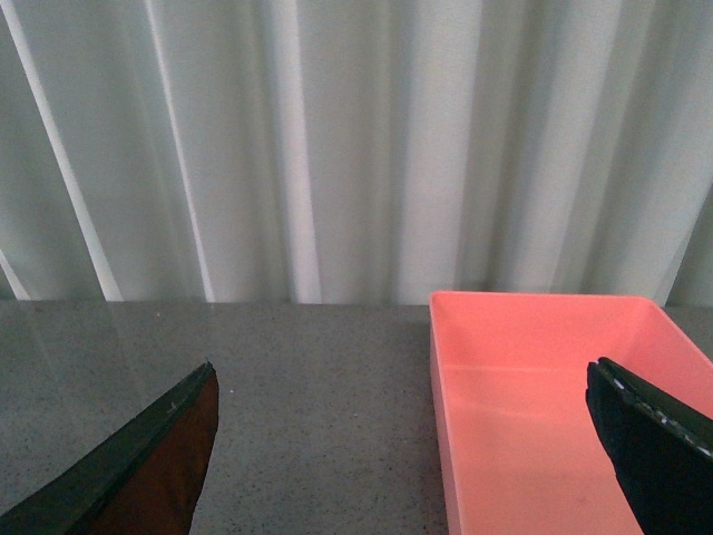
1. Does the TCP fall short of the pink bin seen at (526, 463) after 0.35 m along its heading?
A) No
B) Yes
A
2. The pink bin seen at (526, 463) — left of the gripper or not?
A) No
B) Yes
A
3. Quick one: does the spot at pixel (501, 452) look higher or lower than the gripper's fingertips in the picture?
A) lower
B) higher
A
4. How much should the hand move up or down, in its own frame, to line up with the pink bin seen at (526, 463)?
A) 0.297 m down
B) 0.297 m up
A
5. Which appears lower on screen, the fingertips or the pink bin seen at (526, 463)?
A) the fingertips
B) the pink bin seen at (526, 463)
B
